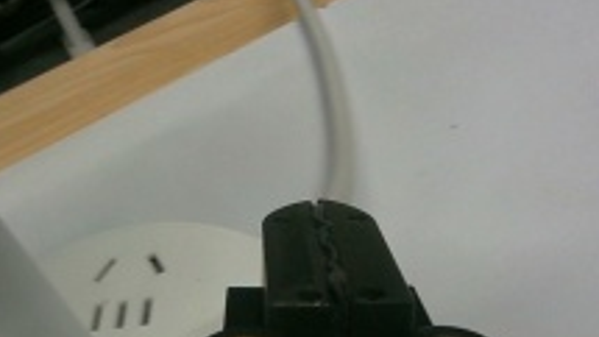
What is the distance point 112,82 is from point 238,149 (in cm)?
11.2

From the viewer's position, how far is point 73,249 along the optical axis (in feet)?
0.517

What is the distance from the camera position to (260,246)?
5.73 inches

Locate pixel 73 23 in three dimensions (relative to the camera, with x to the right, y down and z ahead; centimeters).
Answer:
(-59.4, -37.8, 159.6)

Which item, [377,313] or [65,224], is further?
[65,224]

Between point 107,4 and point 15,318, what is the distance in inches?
69.73

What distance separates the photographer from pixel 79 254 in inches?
6.11

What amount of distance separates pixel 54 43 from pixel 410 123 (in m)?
1.588

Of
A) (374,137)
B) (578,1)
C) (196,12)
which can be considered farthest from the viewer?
(196,12)

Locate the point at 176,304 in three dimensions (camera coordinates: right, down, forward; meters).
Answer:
(-0.029, 0.032, 0.137)

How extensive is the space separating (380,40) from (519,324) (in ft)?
0.446

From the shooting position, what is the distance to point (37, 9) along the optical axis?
158.2 centimetres

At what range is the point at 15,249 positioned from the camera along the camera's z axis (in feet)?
0.287

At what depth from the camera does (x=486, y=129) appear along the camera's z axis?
20.5cm

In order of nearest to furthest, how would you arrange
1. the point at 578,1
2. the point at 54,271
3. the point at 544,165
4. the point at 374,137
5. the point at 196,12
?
the point at 54,271 → the point at 544,165 → the point at 374,137 → the point at 578,1 → the point at 196,12

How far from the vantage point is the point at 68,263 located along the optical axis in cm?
15.4

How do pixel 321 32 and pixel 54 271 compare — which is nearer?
pixel 54 271

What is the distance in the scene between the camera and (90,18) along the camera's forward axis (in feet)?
5.424

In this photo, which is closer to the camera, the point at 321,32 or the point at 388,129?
the point at 388,129

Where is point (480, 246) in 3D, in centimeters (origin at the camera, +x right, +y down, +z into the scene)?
(5.1, 2.2, 17.3)

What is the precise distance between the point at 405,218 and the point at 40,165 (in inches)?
5.69

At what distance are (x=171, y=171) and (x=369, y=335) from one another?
0.508ft

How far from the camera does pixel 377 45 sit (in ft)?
0.821
